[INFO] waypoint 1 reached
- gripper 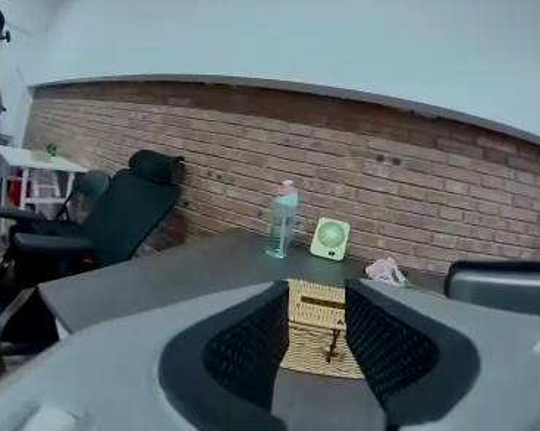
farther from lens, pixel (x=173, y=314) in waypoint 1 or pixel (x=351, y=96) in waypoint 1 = pixel (x=351, y=96) in waypoint 1
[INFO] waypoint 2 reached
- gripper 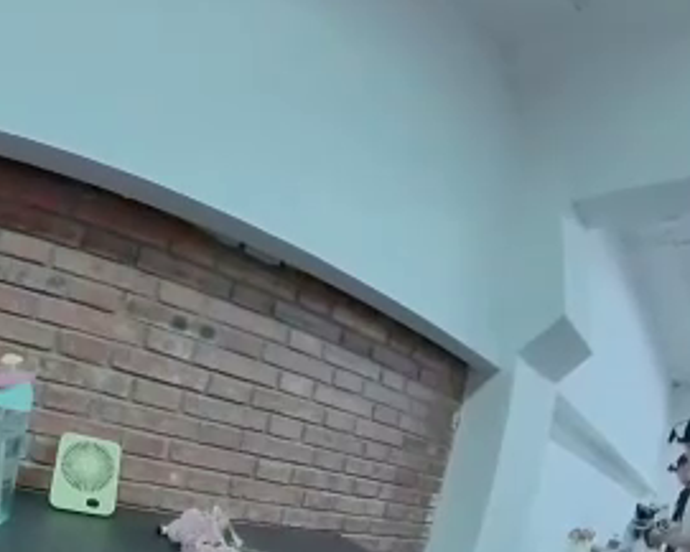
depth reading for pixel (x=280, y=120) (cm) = 98.8
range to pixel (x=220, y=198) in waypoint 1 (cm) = 113.1
